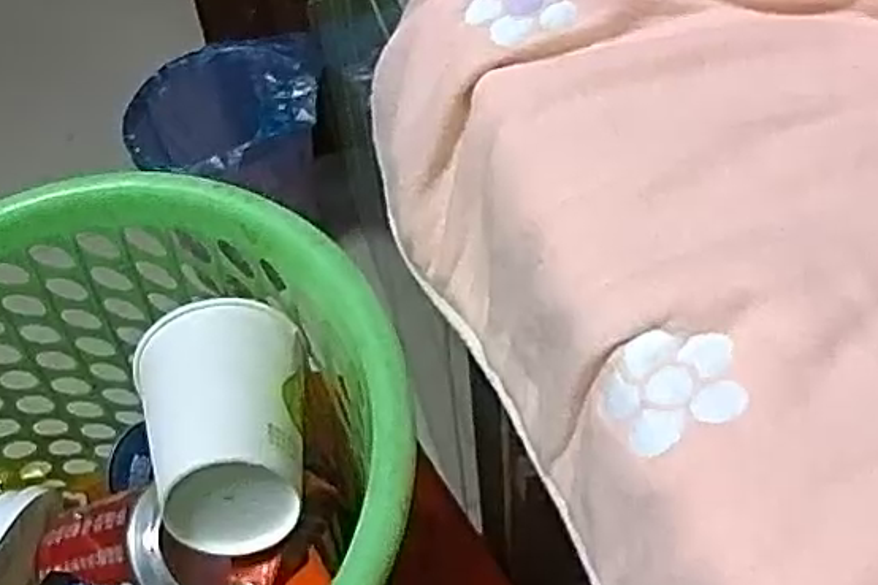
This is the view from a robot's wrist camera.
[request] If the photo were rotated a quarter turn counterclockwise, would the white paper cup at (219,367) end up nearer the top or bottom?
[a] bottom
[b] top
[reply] [a] bottom
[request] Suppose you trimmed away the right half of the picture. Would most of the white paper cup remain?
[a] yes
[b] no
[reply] [a] yes
